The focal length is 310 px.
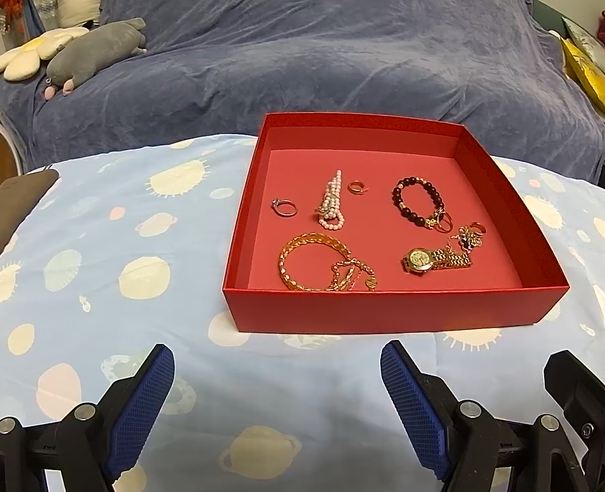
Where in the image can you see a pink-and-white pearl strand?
(331, 204)

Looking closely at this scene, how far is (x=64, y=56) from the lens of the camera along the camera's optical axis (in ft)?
2.224

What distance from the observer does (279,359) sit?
18.5 cm

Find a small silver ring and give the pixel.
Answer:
[285, 207]

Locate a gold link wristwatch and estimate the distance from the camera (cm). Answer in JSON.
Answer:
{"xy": [434, 259], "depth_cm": 22.9}

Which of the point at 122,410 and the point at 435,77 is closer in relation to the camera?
the point at 122,410

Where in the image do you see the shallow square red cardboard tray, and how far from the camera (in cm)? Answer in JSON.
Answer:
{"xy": [392, 311], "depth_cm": 17.5}

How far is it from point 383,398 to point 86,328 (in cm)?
22.1

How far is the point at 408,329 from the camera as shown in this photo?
0.192 meters

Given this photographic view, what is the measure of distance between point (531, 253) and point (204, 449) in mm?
281

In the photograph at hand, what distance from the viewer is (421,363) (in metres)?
0.182

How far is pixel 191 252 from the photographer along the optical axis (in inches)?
9.68

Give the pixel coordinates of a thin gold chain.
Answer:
(352, 274)

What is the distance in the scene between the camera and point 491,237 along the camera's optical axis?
259mm

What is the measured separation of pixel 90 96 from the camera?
705 millimetres

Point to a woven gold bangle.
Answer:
(312, 261)

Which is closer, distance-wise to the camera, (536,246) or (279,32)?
(536,246)

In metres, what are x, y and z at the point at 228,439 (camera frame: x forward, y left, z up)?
(0.147, 0.040, -0.110)

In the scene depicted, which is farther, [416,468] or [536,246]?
[536,246]

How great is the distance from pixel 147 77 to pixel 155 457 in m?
0.914

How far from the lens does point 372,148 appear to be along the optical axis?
352mm

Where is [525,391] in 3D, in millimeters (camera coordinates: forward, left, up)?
(160, -163, -99)

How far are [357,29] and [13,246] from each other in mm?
1136
